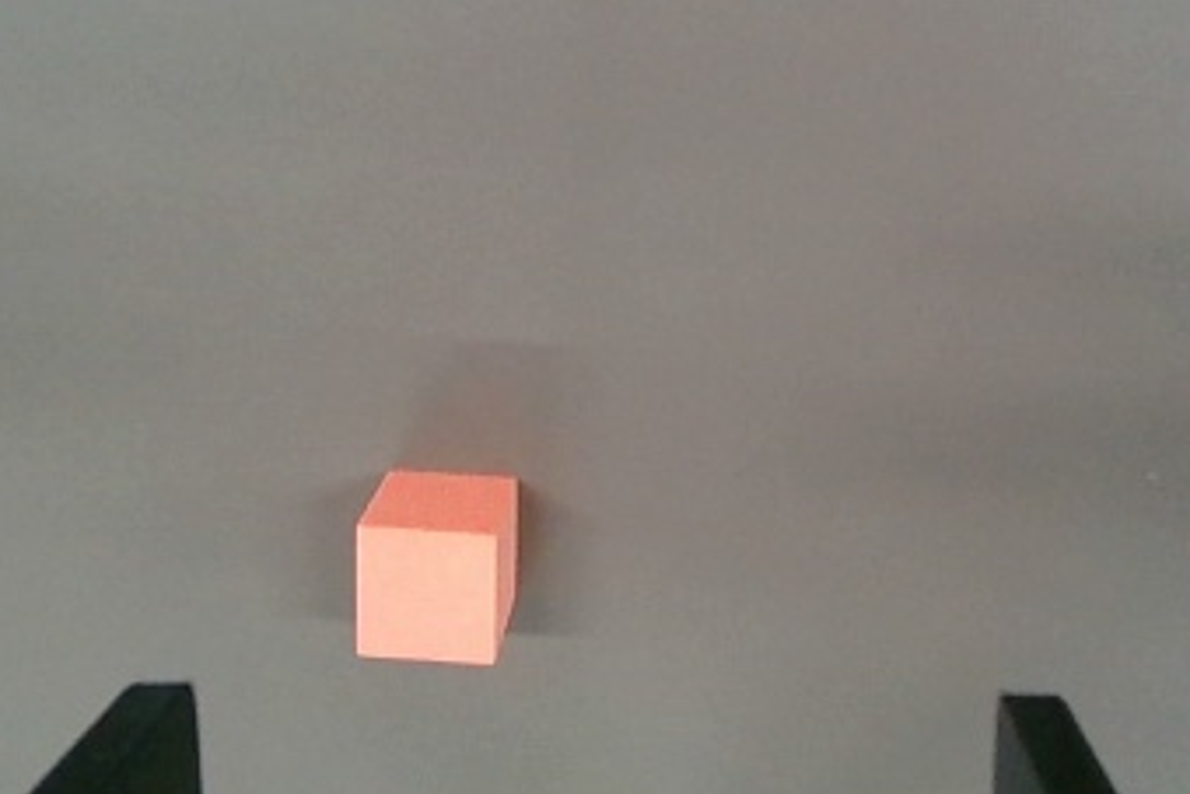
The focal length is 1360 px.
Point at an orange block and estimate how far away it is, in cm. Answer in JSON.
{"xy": [435, 536], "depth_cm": 57.6}
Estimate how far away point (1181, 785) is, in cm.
67.0
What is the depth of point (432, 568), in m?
0.58
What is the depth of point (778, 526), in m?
0.64
